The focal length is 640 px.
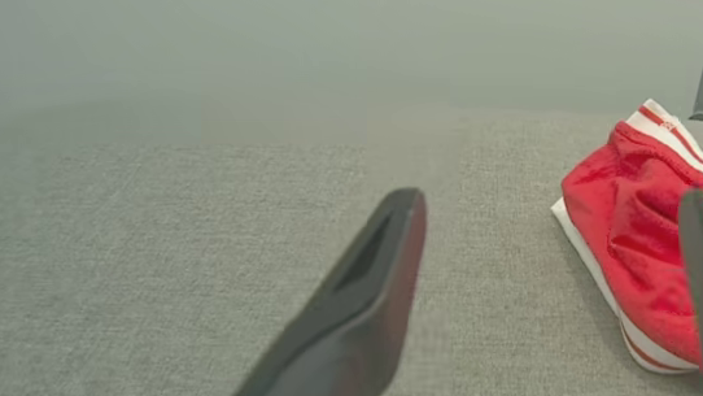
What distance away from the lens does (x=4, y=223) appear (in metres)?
0.330

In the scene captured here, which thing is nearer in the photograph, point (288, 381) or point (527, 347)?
point (288, 381)

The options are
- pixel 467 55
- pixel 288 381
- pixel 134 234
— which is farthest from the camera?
pixel 467 55

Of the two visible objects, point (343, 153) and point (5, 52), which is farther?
point (5, 52)

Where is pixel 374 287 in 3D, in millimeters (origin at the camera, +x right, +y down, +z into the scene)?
(3, 13, 92)

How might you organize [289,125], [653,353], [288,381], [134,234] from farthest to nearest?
[289,125]
[134,234]
[653,353]
[288,381]

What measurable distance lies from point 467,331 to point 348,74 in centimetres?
48.2

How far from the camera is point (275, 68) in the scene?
0.707 m

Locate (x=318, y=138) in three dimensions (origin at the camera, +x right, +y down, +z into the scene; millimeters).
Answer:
(-17, -35, 382)

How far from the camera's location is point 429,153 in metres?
0.365

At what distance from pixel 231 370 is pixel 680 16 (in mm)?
567

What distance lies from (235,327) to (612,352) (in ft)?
0.487

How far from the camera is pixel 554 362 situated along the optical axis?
0.239 m

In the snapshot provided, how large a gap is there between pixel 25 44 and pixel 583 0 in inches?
22.45

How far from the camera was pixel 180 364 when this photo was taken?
0.838 feet

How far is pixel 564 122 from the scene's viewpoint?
15.48 inches

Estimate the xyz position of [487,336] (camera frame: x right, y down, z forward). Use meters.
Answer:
(0.053, 0.056, 0.252)

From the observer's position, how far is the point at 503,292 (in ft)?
0.887

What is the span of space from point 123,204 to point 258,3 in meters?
0.391

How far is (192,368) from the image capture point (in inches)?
9.94

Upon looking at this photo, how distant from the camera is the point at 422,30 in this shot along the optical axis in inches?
25.86

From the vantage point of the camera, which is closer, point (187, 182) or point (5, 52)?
point (187, 182)
